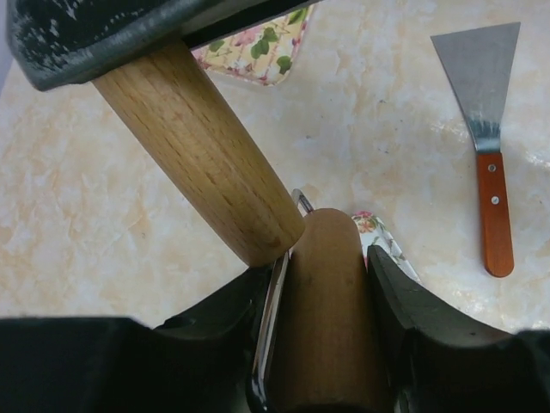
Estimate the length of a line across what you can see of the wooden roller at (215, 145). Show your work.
Real size ≈ 2.3 cm
Endpoints: (171, 180), (241, 126)
Size in pixels = √((241 - 171)² + (180 - 126)²) = 88 px
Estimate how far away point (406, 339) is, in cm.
7.1
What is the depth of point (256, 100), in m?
0.404
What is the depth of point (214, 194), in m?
0.095
